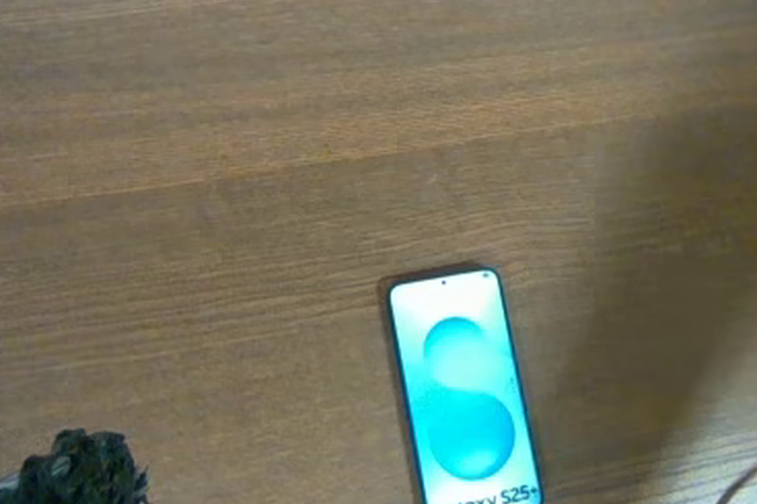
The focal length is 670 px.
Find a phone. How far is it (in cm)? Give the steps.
Position in the image: (474, 445)
Edges: (408, 410), (521, 389)
Size in pixels = sqrt((521 - 408)**2 + (410 - 389)**2) = 115 px
Real size ~ 7.4 cm
Distance = focal length * real size / size in pixels = 670 * 7.4 / 115 = 43.1 cm
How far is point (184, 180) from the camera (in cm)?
42.3
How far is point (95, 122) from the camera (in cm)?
41.8
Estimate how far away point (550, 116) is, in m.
0.487
